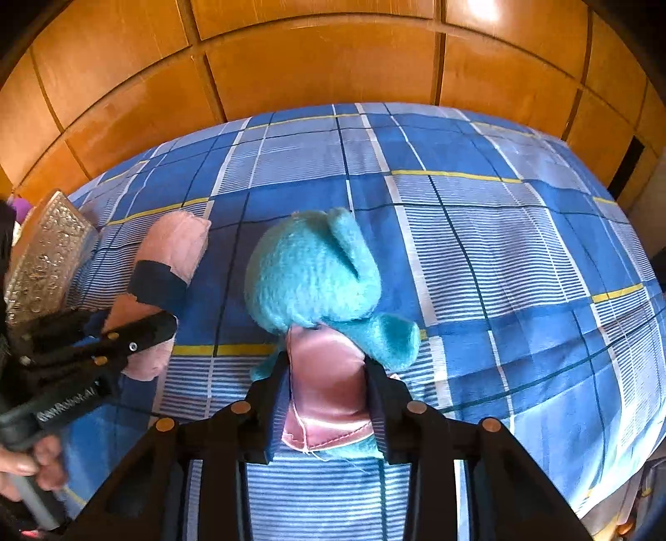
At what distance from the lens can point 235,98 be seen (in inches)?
12.60

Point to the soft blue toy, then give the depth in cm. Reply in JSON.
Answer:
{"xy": [316, 274], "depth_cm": 10.1}

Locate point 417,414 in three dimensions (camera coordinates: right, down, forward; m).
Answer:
(0.027, 0.037, 0.067)

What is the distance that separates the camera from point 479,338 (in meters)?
0.133

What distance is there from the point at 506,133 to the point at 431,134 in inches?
6.43

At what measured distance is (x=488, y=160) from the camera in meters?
0.231

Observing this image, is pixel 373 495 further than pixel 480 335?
No

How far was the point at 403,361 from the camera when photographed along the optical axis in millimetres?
114

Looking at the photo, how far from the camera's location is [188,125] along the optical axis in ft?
1.129

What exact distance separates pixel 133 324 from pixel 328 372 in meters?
0.112

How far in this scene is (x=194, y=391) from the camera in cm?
13.0

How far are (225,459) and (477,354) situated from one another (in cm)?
13.8

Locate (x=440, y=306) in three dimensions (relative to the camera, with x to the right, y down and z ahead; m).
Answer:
(0.069, 0.010, 0.147)

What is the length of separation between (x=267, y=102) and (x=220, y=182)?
228 millimetres

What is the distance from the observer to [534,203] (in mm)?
192

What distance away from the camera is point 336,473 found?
4.05 inches

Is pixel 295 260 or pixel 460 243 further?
pixel 460 243

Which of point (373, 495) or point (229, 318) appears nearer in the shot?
point (373, 495)
